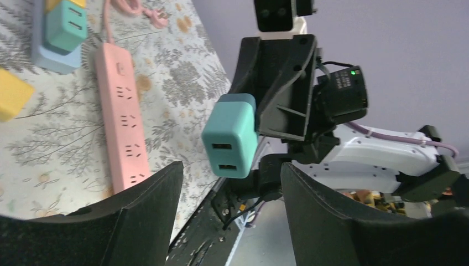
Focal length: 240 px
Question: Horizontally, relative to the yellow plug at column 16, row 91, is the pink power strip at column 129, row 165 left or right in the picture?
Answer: right

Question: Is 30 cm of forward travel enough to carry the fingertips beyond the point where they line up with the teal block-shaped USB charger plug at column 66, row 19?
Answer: Yes

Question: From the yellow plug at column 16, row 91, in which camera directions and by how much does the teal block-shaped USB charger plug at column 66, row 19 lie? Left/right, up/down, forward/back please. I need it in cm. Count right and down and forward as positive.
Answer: (+3.8, -7.8, +1.5)

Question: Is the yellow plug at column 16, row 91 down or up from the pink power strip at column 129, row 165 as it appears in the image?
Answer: up

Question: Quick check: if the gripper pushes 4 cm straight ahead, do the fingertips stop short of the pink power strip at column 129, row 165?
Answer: Yes

